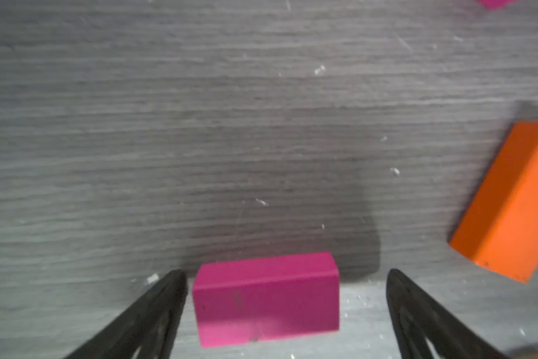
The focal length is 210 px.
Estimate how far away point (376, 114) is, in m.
0.086
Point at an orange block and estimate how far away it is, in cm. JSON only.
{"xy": [522, 204], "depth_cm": 8.2}
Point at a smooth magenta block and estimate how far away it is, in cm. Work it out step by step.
Pixel: (265, 298)
Endpoints: (194, 306), (339, 292)
Size in the image = √((339 − 194)² + (306 − 292)²) = 146 px
Actual size ≈ 5.7 cm
Distance from the camera = focal length × actual size ÷ size in the image = 210 × 5.7 ÷ 146 = 8.2 cm
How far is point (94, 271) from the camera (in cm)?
9.1
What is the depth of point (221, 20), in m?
0.076
